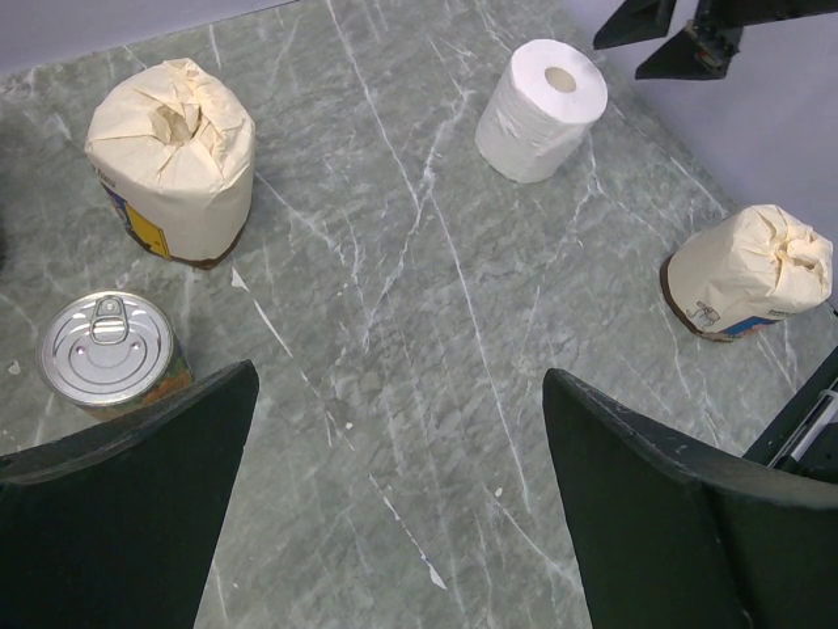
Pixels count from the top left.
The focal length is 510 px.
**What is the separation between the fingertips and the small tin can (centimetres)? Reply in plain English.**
Distance from the fingertips to the small tin can: 23.6 cm.

